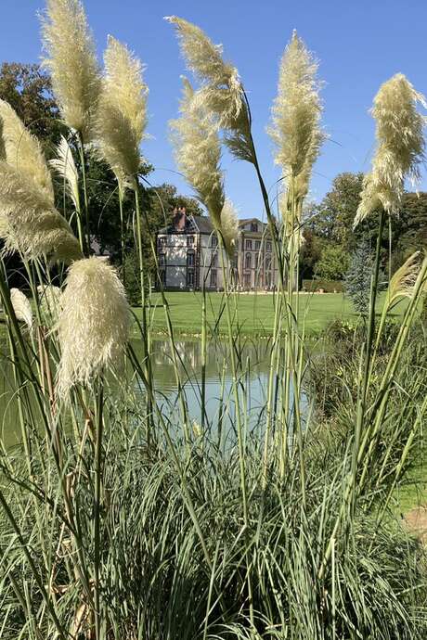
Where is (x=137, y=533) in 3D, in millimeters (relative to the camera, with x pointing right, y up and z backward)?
(-271, -765, -2361)

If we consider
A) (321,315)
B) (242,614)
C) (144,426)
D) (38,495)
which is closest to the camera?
(38,495)

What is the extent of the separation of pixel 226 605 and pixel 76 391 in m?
1.03

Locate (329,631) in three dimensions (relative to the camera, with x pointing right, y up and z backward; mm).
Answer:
(411, -1108, -2350)

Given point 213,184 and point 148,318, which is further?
point 148,318

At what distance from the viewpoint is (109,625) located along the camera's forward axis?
2338 mm

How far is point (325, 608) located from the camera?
2.42 m

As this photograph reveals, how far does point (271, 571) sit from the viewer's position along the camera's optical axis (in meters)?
2.44

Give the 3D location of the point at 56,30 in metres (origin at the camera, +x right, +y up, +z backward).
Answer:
(-0.53, 0.97, -2.21)

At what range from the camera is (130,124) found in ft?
8.52

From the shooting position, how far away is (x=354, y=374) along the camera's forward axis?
6.67m

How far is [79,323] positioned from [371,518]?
73.2 inches

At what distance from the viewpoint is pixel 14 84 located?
1227 inches

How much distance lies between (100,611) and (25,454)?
0.85 metres

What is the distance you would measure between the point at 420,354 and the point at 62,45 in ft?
17.8

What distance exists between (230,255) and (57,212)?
4.94ft

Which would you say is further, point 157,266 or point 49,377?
point 157,266

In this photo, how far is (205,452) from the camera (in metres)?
2.88

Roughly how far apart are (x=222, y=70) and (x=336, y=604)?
1951mm

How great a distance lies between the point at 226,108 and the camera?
2.33 m

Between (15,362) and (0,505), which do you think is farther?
(0,505)

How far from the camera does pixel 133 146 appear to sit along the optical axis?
254cm

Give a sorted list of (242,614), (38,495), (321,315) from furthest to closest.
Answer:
1. (321,315)
2. (242,614)
3. (38,495)
